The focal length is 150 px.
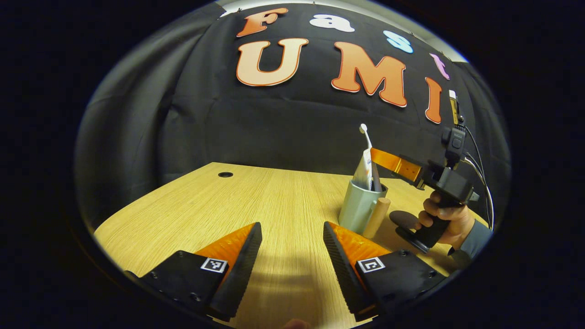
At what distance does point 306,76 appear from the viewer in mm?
481

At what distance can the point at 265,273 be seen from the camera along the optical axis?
0.515 feet

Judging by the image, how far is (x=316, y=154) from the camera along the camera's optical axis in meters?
0.611

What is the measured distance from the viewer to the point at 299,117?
552 mm

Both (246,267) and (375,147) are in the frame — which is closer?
(246,267)

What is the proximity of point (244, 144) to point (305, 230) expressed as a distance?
483 millimetres

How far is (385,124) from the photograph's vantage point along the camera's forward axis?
1.760ft

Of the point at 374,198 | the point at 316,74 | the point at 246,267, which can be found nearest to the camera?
the point at 246,267

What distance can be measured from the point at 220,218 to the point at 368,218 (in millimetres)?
304

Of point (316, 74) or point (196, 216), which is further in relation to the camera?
point (316, 74)

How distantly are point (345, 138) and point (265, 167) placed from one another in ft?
1.243

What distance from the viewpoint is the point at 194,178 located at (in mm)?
447

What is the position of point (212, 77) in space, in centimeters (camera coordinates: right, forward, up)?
(-36.6, 47.7, 47.3)

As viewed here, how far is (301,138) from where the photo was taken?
586 mm

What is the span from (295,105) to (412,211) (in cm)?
61.4

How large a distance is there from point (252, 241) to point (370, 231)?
21.5cm

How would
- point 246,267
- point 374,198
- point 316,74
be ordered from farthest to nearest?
point 316,74, point 374,198, point 246,267

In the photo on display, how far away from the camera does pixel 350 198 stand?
0.268 m

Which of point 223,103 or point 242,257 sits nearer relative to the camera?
point 242,257

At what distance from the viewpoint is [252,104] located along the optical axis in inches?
21.20

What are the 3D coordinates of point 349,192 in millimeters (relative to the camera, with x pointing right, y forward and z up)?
(116, 271, -55)

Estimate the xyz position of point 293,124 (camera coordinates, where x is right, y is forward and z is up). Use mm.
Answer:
(6, 565, 202)

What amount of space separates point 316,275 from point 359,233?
0.493 ft
